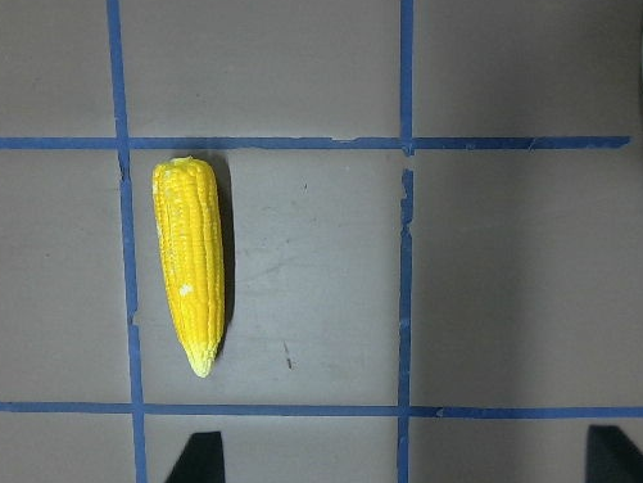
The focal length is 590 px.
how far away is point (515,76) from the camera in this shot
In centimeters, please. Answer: about 46.8 centimeters
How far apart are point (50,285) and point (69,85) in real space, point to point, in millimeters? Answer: about 173 millimeters
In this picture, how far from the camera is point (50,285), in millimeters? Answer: about 533 millimeters
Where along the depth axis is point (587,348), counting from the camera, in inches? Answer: about 20.0 inches
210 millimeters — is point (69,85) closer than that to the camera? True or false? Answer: false
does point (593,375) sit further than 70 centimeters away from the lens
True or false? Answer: false
